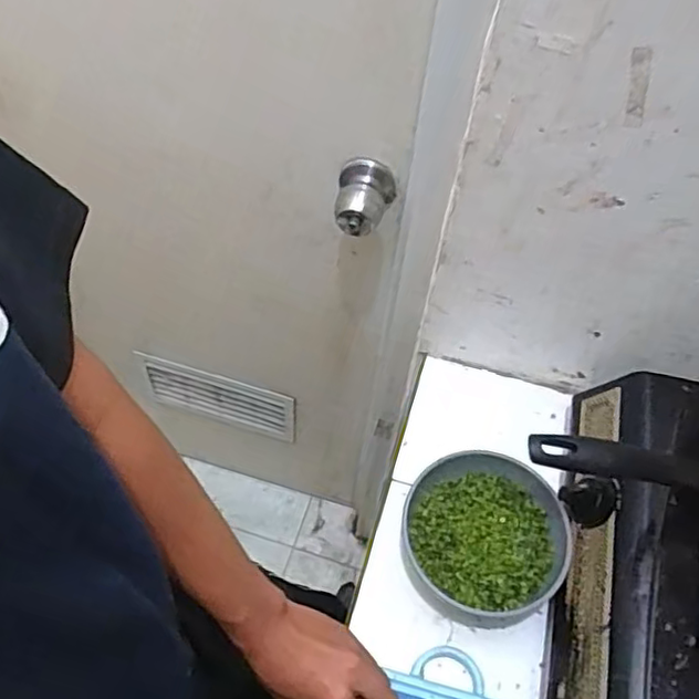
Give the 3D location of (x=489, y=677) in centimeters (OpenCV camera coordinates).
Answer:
(13.3, 31.1, 64.4)

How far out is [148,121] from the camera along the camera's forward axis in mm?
787

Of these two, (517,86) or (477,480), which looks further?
(477,480)

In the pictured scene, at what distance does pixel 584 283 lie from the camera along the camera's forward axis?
0.666 meters

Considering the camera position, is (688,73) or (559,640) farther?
(559,640)

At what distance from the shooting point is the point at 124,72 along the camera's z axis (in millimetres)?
758

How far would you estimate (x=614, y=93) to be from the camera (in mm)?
509

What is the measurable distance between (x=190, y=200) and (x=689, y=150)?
577 millimetres

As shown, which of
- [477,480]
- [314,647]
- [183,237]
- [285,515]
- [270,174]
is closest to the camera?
[314,647]

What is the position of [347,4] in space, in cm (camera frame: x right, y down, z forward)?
(-0.2, -31.4, 61.8)

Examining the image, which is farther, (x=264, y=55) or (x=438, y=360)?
(x=438, y=360)

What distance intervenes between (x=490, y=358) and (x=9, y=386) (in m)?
0.616

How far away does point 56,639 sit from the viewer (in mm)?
330

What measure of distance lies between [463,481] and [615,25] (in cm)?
43.2

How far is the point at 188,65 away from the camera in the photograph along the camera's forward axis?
0.737m

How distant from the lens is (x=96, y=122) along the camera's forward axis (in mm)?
793

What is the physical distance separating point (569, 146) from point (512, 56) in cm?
9.1

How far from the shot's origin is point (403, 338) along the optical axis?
0.954m

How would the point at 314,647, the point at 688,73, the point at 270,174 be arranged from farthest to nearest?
the point at 270,174 > the point at 314,647 > the point at 688,73

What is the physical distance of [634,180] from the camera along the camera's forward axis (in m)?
0.564

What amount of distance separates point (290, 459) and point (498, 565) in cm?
82.1

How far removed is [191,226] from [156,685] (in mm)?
625

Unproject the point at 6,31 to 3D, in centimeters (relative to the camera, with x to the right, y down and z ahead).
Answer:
(-37.2, -34.4, 73.5)
